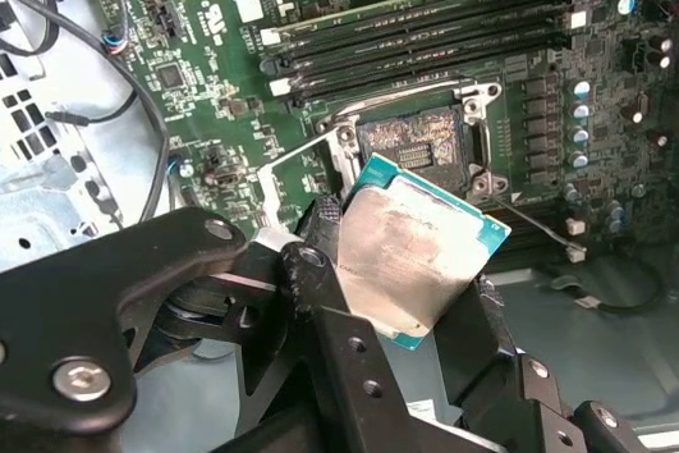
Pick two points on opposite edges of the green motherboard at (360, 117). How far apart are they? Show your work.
Real size ≈ 27.9 cm
Edge pixels: (165, 117), (666, 117)
Size in the image = 666 − 165 = 501 px
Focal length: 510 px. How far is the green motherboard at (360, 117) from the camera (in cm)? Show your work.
Depth = focal length × real size ÷ size in the image = 510 × 27.9 ÷ 501 = 28.4 cm
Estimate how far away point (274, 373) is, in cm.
9.9
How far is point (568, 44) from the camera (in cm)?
24.5
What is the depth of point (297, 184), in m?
0.307
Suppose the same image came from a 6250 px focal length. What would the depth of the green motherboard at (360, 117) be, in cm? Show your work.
Depth = focal length × real size ÷ size in the image = 6250 × 27.9 ÷ 501 = 348.1 cm
